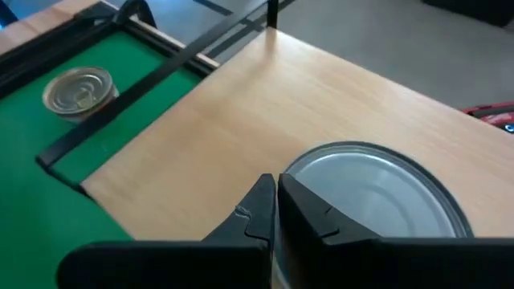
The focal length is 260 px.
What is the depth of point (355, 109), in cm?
18.3
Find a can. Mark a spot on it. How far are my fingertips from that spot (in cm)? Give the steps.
Where the fingertips would meet: pixel (280, 187), depth ≈ 10.9 cm
Can: pixel (81, 91), depth ≈ 34.4 cm
Ahead = object depth - fingertip depth = 34.4 - 10.9 = 23.5 cm
Right of the fingertips ≈ -24.1 cm
Down from the fingertips ≈ -8.7 cm
Straight-line distance = √(ahead² + right² + down²) = √(23.5² + (-24.1)² + (-8.7)²) = 34.8 cm
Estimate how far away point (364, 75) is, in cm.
20.1
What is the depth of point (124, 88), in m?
0.403
